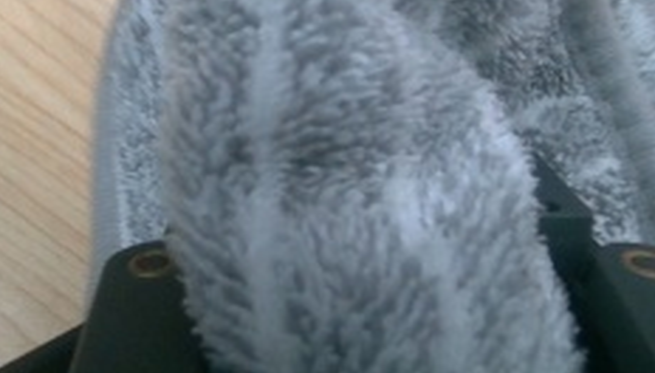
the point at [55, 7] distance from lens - 12.5 cm
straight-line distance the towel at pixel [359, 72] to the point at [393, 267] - 2.0 cm
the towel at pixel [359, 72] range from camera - 6.3 cm
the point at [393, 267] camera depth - 6.3 cm
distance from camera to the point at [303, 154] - 6.4 cm
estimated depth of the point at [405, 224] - 6.4 cm
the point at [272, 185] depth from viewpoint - 6.4 cm
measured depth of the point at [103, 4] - 12.5 cm
